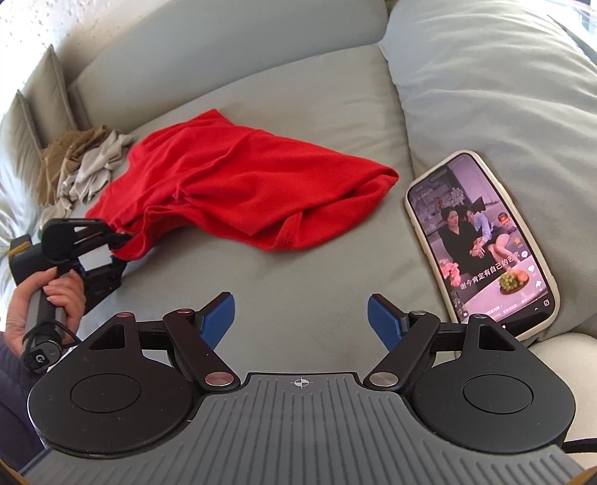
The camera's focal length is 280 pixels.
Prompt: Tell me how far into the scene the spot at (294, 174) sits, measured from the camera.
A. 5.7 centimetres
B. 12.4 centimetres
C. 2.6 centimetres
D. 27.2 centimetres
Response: D

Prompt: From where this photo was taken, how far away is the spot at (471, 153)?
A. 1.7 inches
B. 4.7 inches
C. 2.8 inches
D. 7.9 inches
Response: D

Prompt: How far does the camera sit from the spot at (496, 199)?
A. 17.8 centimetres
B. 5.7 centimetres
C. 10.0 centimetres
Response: A

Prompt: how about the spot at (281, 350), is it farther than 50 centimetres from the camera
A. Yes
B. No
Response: B

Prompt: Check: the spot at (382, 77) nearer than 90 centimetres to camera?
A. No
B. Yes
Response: B

